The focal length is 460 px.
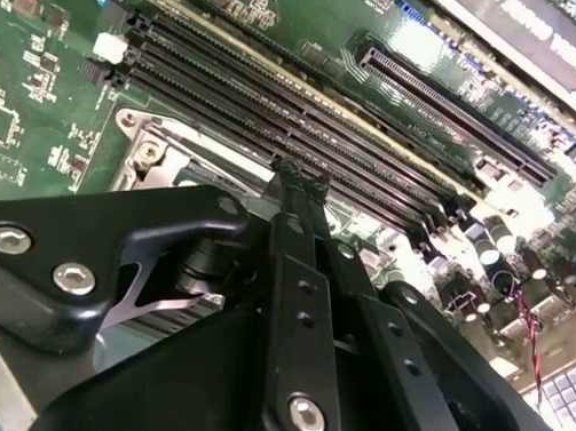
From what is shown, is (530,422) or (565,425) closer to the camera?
(530,422)

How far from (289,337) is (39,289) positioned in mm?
40

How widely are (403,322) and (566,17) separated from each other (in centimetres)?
6.4

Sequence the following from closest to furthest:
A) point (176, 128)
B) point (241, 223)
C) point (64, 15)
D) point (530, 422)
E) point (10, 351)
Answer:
point (10, 351) → point (530, 422) → point (241, 223) → point (64, 15) → point (176, 128)

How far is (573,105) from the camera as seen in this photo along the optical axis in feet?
0.311

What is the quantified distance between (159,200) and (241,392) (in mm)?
48

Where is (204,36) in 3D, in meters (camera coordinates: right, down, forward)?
(-0.028, -0.060, 0.151)

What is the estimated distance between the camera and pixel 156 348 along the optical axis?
70 millimetres

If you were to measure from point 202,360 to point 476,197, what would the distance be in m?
0.125

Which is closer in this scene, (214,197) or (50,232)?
(50,232)

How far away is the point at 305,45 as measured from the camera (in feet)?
0.508

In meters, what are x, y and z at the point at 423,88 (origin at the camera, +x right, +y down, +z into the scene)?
(0.044, -0.042, 0.154)

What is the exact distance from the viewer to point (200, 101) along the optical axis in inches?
6.41

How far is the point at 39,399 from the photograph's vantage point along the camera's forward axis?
0.200ft

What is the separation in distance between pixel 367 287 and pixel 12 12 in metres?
0.144

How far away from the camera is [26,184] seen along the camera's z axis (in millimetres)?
185

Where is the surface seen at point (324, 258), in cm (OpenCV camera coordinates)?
(0.9, 1.1, 11.9)

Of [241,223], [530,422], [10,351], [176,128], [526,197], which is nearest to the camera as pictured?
[10,351]

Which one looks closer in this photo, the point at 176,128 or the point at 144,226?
the point at 144,226

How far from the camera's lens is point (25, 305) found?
64 millimetres

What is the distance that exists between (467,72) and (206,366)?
13.9cm

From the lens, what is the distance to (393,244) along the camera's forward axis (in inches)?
8.19

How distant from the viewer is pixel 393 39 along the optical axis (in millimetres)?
154
